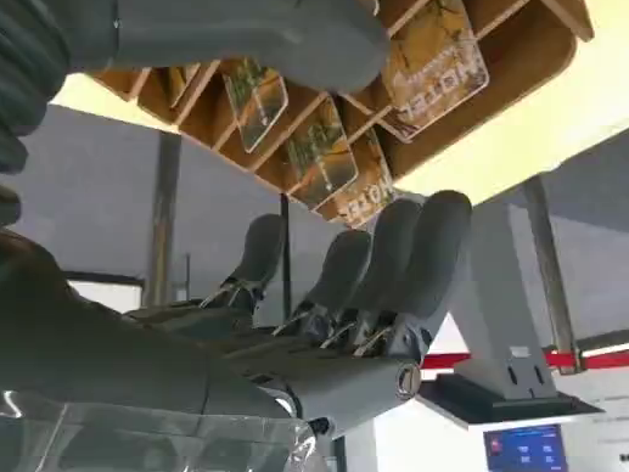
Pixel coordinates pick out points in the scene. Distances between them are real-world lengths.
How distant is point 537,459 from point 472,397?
6669 millimetres

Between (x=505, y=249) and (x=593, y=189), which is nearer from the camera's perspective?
(x=505, y=249)

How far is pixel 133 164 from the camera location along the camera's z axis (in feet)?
6.72

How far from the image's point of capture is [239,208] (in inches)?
97.27

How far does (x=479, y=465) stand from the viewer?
3733 millimetres

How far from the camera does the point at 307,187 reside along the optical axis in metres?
0.33

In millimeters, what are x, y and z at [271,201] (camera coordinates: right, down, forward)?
(-183, -155, 2407)

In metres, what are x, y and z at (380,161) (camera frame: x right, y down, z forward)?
(0.038, -0.042, 0.296)

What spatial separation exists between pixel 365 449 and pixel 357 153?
11.578 feet

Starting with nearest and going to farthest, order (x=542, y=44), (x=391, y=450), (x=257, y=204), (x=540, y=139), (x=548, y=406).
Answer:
1. (x=542, y=44)
2. (x=540, y=139)
3. (x=548, y=406)
4. (x=257, y=204)
5. (x=391, y=450)

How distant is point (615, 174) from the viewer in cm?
233.8

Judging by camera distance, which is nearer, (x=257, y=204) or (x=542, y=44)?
(x=542, y=44)

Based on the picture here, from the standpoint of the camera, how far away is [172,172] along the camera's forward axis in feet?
4.99

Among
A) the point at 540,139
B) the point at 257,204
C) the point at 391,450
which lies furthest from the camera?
the point at 391,450

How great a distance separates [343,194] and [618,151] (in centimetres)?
223.5

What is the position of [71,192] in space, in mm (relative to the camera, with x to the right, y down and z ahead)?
(-960, -171, 2221)

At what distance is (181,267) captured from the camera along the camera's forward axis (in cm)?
321.5

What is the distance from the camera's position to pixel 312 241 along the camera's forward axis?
2.96 meters

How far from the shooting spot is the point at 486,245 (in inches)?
57.59

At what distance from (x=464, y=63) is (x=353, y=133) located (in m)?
0.08

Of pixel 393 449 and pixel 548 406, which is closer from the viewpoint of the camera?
pixel 548 406

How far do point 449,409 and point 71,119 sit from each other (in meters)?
1.45

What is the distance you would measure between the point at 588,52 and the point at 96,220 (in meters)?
2.42
